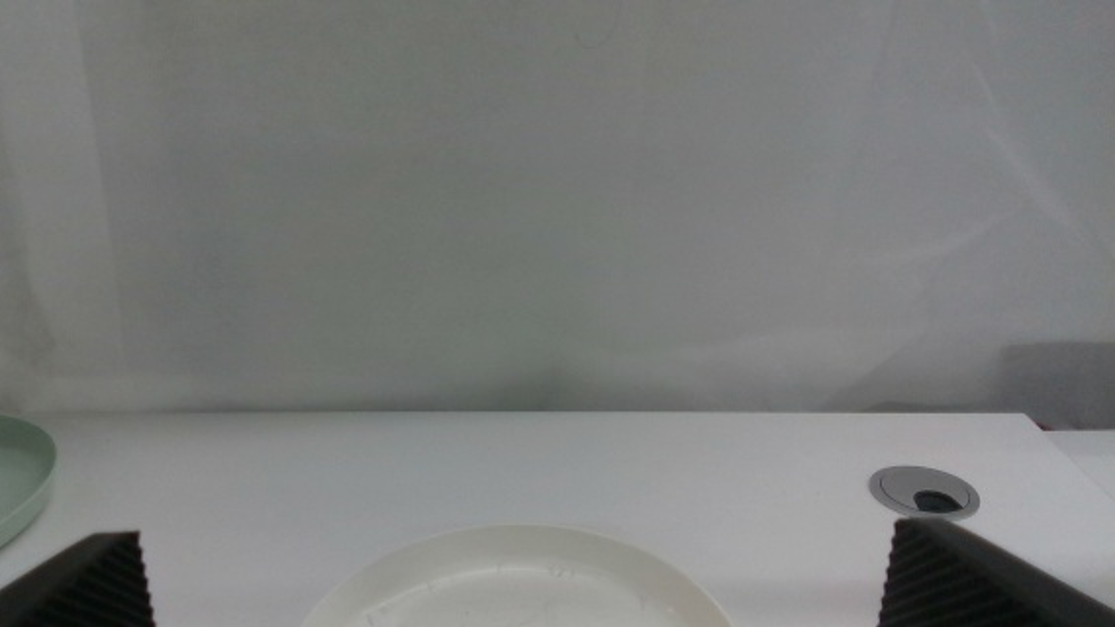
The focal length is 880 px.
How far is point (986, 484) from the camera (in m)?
0.513
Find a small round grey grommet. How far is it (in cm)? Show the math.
Pixel: (916, 490)
Endpoints: (870, 489), (976, 494)
Size in the image = sqrt((976 - 870)^2 + (494 - 489)^2) = 106 px
Actual size: about 5.7 cm
Distance = focal length * actual size / size in the image = 880 * 5.7 / 106 = 47.3 cm
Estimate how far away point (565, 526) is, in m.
0.437
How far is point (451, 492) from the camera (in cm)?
51.2
